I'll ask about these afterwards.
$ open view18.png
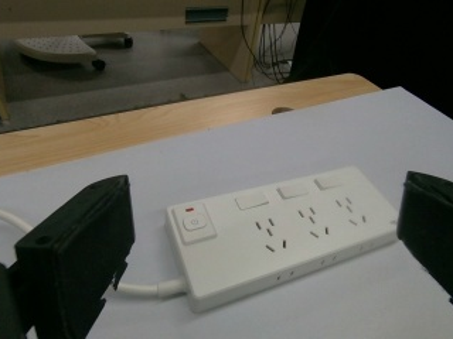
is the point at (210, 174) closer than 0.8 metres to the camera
yes
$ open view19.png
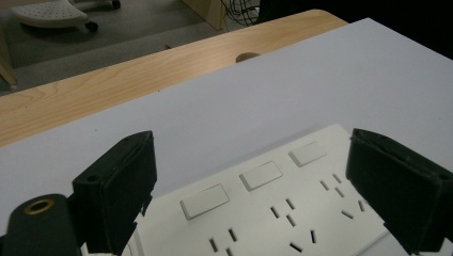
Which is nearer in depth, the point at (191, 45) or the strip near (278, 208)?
strip near (278, 208)
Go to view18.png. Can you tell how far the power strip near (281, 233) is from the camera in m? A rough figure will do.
0.26
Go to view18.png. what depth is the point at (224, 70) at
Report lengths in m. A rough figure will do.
1.88
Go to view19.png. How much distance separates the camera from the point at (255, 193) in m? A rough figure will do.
0.16
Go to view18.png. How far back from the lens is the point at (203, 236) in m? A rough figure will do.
0.25
